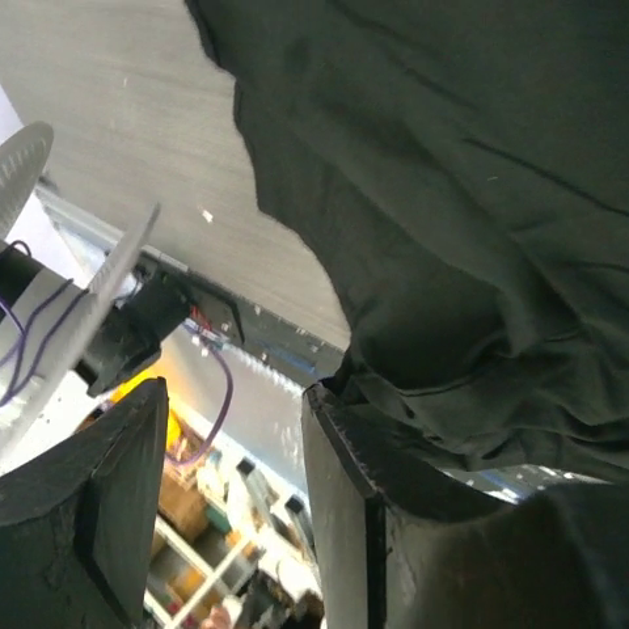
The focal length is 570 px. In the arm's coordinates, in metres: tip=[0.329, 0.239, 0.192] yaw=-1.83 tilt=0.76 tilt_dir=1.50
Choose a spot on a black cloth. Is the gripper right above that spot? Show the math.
Black cloth: pixel (495, 143)
Where the gripper would land: (515, 117)
Offset right in the image: about -0.002 m
Offset up in the image: about -0.012 m
Image right, in the arm's axes = (cos(yaw), sin(yaw)) = (cos(-1.83), sin(-1.83)) = (-0.256, -0.967)
Image up, in the arm's axes = (-sin(yaw), cos(yaw)) = (0.967, -0.256)
Move = offset right * image right + offset up * image up = -0.002 * (-0.256, -0.967) + (-0.012) * (0.967, -0.256) = (-0.011, 0.005) m
New position = tip + move = (0.329, 0.239) + (-0.011, 0.005) = (0.318, 0.244) m
Length of the move = sqrt((-0.011)^2 + 0.005^2) = 0.012 m
Lined up (within 0.02 m)? 0.012 < 0.02, so yes
